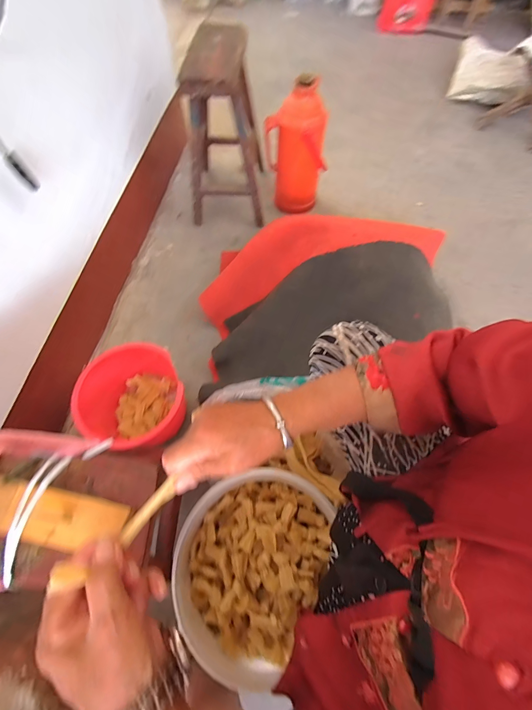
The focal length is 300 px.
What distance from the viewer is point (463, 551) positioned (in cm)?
19.7

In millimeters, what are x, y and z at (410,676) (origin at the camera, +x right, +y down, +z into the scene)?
(114, 254, 238)

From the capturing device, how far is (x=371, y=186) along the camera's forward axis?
1.19 meters

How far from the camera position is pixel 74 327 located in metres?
0.94

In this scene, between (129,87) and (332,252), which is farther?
(129,87)

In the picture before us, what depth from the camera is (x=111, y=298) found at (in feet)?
3.42

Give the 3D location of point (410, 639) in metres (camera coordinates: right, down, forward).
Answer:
(0.118, 0.233, 0.248)

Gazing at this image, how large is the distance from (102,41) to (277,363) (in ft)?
3.33

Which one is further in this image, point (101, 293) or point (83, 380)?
point (101, 293)

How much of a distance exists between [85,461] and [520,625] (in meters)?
0.39

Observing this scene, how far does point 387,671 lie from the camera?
0.25 metres

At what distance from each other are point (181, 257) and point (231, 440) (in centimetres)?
94.2

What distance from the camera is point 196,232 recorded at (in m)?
1.12

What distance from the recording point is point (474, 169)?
129.9cm

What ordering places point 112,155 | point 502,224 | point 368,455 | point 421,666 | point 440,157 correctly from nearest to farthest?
point 421,666, point 368,455, point 112,155, point 502,224, point 440,157

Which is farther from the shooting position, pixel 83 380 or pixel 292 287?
pixel 292 287

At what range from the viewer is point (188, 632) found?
41.0cm

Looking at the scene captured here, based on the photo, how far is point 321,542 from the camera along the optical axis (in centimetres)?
49.2

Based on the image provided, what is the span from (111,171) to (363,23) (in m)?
2.22

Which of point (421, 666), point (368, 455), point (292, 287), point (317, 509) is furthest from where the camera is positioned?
point (292, 287)

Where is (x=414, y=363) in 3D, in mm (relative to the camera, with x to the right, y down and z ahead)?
(147, 9, 299)

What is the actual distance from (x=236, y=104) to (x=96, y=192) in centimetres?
47.3

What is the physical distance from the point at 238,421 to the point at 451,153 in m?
1.67
